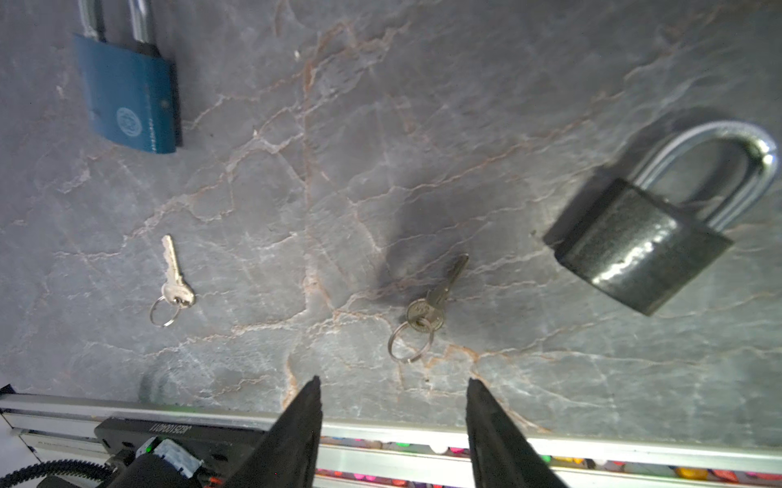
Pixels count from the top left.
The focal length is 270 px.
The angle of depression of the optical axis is 62 degrees.
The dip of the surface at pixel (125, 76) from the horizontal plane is 6 degrees.
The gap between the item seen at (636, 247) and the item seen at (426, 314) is 0.029 m.
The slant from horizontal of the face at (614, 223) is 13 degrees.
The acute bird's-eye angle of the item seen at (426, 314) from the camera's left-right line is 69 degrees.
